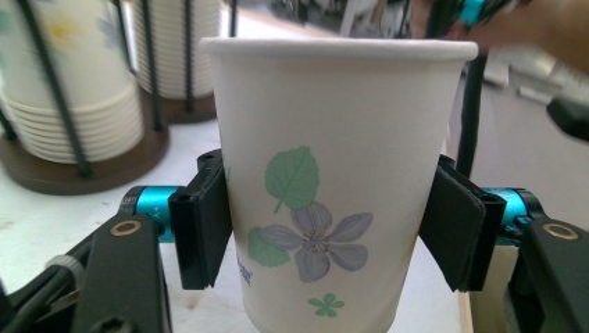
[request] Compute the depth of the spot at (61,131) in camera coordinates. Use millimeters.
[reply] Its depth is about 176 millimeters.
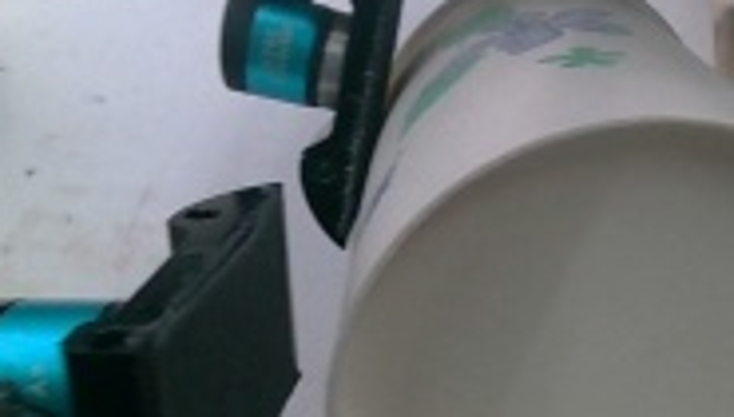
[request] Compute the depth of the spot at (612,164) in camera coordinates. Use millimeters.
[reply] Its depth is about 67 millimeters.
